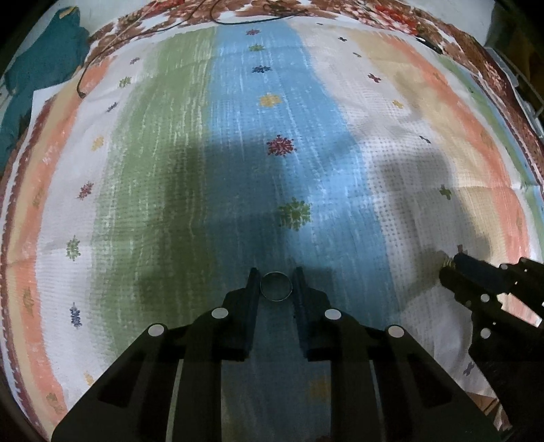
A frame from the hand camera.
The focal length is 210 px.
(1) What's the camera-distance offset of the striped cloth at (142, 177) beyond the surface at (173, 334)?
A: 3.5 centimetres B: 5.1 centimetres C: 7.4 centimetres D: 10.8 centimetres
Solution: C
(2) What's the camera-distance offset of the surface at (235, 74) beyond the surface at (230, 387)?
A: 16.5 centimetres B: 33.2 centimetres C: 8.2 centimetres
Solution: C
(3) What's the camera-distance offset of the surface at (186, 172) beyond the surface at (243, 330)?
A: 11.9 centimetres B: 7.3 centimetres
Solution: B
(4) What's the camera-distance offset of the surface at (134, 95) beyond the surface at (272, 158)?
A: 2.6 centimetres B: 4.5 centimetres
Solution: A
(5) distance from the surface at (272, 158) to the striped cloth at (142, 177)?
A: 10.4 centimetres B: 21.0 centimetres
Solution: A
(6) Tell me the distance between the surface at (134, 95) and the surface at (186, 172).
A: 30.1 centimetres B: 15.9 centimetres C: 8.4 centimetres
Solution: B
